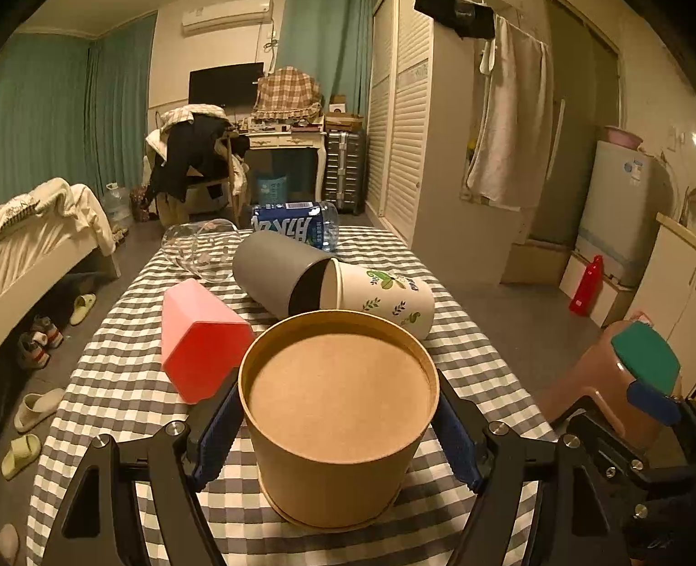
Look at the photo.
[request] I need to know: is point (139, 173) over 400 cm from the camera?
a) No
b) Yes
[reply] a) No
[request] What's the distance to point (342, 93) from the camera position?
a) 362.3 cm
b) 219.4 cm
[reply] b) 219.4 cm
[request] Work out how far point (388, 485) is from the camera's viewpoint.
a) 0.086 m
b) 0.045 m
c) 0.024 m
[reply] a) 0.086 m
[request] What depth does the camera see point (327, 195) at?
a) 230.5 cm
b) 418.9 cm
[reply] a) 230.5 cm
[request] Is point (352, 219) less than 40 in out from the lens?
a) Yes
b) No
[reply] b) No
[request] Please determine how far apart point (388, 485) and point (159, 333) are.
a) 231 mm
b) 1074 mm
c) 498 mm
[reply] a) 231 mm
